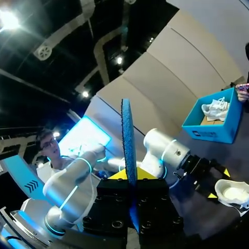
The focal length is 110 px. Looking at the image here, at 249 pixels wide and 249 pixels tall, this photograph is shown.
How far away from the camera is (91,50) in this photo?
145.70 inches

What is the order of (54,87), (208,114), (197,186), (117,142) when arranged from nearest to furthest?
(197,186) < (208,114) < (117,142) < (54,87)

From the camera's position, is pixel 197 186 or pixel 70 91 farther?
pixel 70 91

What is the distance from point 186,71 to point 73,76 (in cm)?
452.3

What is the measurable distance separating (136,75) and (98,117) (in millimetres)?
1149

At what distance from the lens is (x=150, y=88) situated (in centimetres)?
210.5

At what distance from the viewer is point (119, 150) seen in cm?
201.1

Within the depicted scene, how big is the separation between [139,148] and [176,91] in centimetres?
142.7

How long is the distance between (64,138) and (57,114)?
4285 mm

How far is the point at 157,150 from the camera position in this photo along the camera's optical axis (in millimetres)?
392

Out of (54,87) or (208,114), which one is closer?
(208,114)

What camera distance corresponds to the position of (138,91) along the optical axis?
2.121 meters

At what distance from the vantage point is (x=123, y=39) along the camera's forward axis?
417.6cm

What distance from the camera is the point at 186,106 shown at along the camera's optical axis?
6.755ft

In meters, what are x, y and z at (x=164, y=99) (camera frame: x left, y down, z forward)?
(-0.818, -0.512, 2.098)

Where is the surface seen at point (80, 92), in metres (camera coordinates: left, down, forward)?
(2.386, -1.700, 5.335)

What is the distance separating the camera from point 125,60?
5179mm
